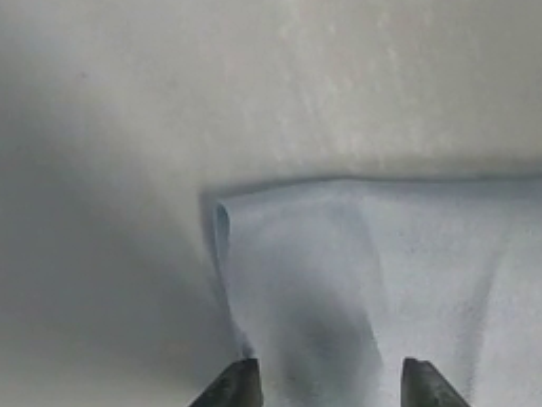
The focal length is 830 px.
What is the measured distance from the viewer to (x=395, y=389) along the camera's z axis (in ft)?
0.533

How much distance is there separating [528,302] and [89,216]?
0.089 m

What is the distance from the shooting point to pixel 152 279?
0.141 metres

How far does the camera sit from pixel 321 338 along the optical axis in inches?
6.03

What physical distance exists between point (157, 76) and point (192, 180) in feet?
0.058

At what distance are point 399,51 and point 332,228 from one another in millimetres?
33

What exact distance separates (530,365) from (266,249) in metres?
0.067

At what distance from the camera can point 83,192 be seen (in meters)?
0.134

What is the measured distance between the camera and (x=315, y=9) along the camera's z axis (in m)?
0.135

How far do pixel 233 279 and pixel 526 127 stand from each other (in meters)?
0.062

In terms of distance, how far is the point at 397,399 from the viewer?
0.535 feet

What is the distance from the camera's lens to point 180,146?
13.6 cm

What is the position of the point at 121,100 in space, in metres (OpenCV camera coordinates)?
(-0.023, -0.016, 0.131)

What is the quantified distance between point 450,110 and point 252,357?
0.188 feet

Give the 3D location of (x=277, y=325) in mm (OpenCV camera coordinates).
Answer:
(1, 22, 149)

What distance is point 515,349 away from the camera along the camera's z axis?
167mm

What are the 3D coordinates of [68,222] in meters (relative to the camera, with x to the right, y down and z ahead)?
(-0.032, 0.003, 0.134)

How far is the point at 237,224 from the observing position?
142mm
